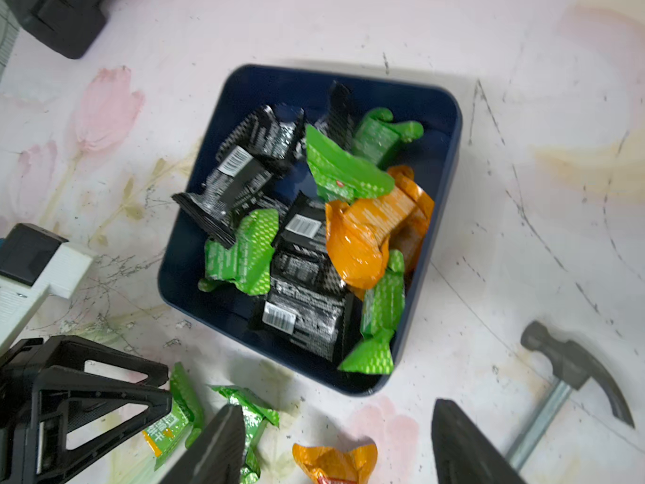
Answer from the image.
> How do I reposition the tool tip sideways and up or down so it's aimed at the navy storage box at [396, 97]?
4.1 cm right and 7.2 cm up.
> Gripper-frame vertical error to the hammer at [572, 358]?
5.6 cm down.
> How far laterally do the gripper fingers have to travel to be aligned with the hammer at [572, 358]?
14.1 cm right.
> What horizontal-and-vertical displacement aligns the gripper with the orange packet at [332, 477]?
0.3 cm left and 13.5 cm down.
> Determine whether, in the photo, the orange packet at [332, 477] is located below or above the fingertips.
Below.
